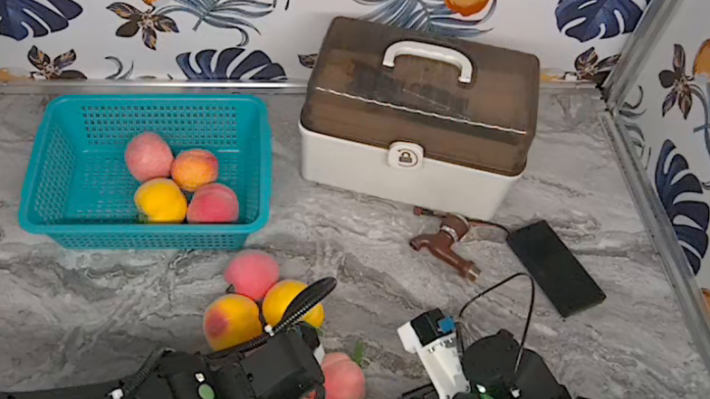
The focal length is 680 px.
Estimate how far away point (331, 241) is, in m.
1.040
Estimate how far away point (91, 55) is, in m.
1.246
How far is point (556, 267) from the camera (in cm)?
99.0
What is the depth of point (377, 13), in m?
1.150
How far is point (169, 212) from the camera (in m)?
1.000
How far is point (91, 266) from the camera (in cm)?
100.6
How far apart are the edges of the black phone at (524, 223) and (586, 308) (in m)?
0.144
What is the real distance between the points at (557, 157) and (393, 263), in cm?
37.1
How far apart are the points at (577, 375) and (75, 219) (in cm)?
75.3
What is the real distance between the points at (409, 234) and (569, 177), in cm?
29.9
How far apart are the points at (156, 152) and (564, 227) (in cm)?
64.9
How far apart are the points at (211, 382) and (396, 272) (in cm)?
47.0
